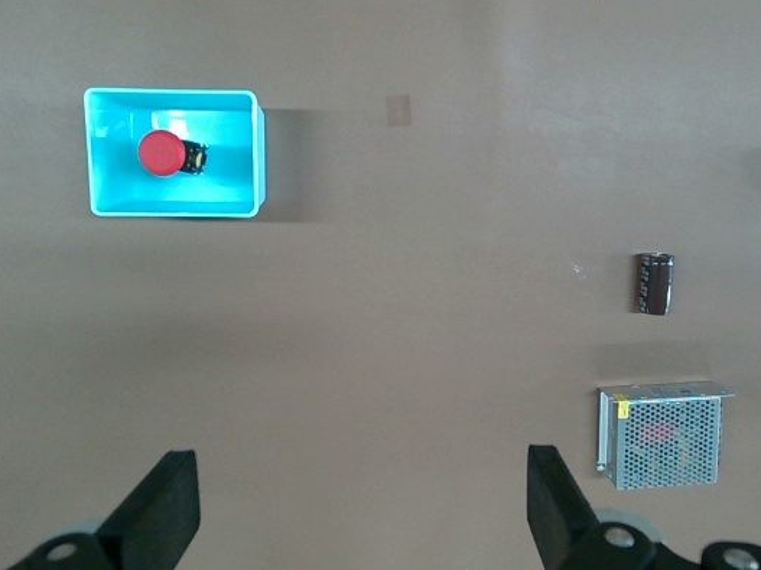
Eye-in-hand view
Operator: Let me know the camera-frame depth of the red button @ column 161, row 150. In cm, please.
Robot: Its depth is about 46.9 cm.
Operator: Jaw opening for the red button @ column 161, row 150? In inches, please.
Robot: Something like 1.5 in.
